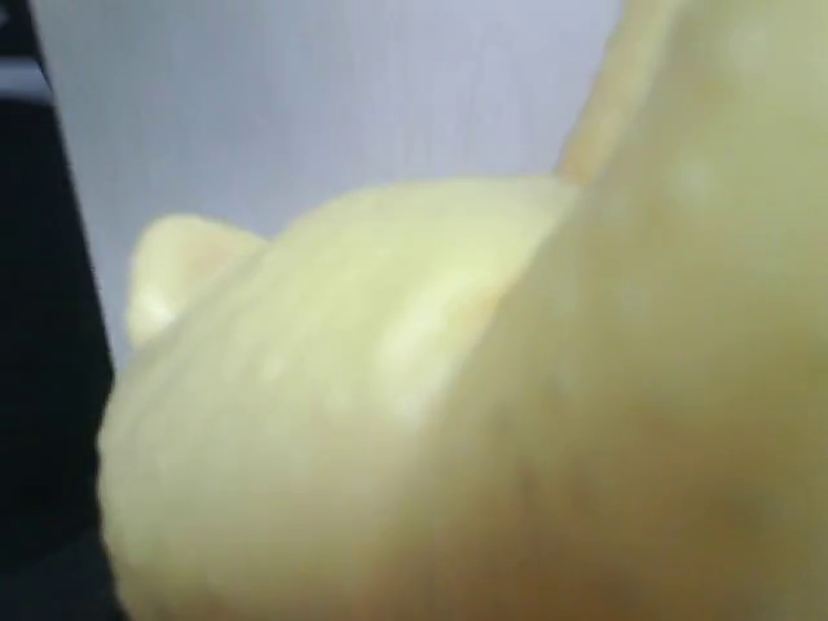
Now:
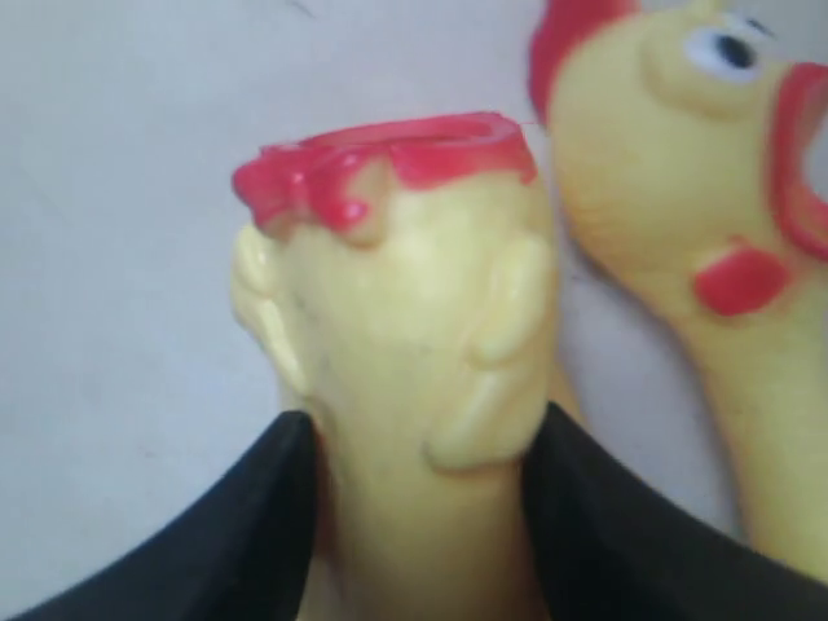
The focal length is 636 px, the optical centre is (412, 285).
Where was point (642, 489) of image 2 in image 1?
on the gripper
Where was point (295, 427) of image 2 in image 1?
on the gripper
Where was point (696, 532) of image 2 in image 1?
on the gripper
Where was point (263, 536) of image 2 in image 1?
on the gripper
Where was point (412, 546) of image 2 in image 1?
out of view
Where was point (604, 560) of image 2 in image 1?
on the gripper
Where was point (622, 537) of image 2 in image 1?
on the gripper
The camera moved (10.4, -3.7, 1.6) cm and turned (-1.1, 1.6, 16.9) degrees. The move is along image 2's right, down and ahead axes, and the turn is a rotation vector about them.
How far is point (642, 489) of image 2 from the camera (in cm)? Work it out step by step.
In image 1: it moves with the camera, so can't triangulate
Depth ≈ 8.6 cm
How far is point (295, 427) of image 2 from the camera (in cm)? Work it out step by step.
In image 1: it moves with the camera, so can't triangulate
Depth ≈ 10.8 cm
